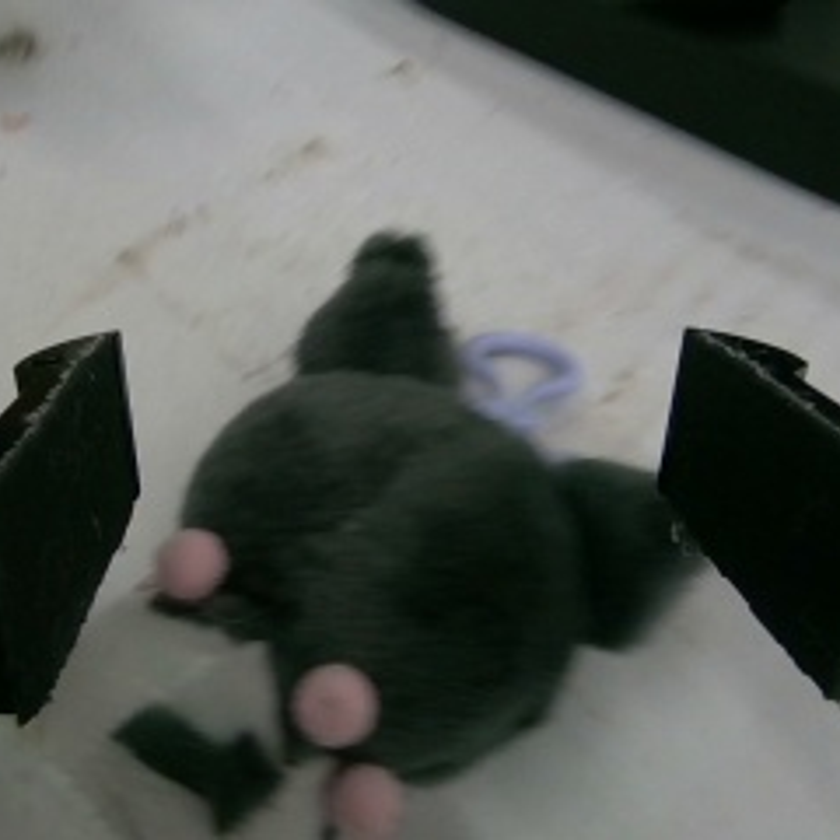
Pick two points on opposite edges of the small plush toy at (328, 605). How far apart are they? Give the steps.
Physical span ~ 6.8 cm
Opposite edges: (154, 775), (508, 431)
Apparent span = sqrt((508 - 154)**2 + (775 - 431)**2) = 494 px
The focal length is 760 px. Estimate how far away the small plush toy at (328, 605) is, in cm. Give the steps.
Distance from the camera = focal length * physical span / apparent span = 760 * 6.8 / 494 = 10.5 cm
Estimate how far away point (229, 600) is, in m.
0.106
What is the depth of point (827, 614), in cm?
7.9
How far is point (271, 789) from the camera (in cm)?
10.1
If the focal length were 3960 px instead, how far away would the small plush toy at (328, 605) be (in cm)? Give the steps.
Distance from the camera = focal length * physical span / apparent span = 3960 * 6.8 / 494 = 54.5 cm
